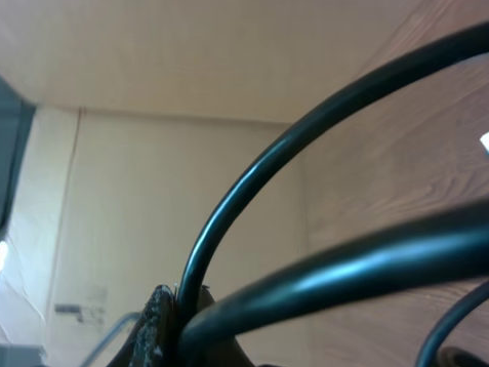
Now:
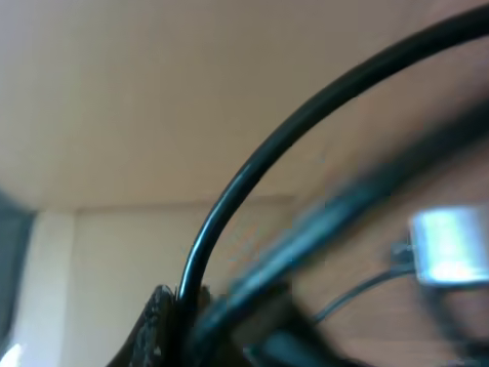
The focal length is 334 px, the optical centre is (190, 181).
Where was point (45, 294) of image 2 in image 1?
[41, 191]
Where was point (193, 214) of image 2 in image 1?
[199, 132]
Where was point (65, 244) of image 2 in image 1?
[64, 144]
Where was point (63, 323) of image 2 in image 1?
[57, 221]
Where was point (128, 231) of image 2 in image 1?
[131, 140]
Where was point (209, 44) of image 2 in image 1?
out of view
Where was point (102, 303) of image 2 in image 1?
[97, 208]
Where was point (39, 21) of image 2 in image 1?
out of view
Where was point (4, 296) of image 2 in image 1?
[0, 194]
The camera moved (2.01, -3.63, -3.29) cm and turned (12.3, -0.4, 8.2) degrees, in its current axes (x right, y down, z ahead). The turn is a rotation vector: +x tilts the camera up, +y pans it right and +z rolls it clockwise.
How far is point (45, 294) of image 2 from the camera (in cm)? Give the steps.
Same point in image 1: (41, 191)
Lens distortion: small
Corrected for the turn = (41, 191) rotated by (-12.3, 0.4, -8.2) degrees = (47, 286)
Disparity in y = 286 - 294 = -8 px, too small to triangulate
Depth by eye ≈ 97.6 cm
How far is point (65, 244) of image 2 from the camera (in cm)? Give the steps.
Same point in image 1: (64, 144)
Lens distortion: small
Corrected for the turn = (64, 144) rotated by (-12.3, 0.4, -8.2) degrees = (67, 234)
Disparity in y = 234 - 244 = -10 px
Pixels from centre = 234 - 181 = 53 px
Depth = (focal length × move down - pixels from centre × move ahead) / disparity = (334 × (-3.63) - 53 × (-3.29)) / (-10) = (-1212.42 - (-174.37)) / (-10) = -1038.05 / (-10) = 103.8 cm
